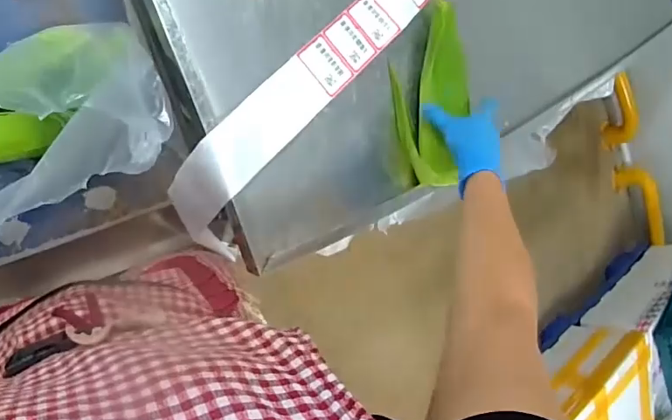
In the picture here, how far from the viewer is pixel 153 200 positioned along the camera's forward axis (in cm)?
78.5

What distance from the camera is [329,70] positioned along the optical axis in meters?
0.669

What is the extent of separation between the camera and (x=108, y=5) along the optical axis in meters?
0.748

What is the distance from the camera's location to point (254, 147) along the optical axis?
2.002ft

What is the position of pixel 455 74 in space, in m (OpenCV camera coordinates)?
(0.166, -0.169, 0.691)

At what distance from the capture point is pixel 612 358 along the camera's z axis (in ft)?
5.001

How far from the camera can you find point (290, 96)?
0.642 meters

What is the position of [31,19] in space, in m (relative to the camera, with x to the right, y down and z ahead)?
(-0.459, -0.294, 0.693)

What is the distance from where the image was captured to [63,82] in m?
0.577

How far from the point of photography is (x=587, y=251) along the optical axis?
1972 mm

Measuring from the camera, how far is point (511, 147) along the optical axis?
3.855 feet
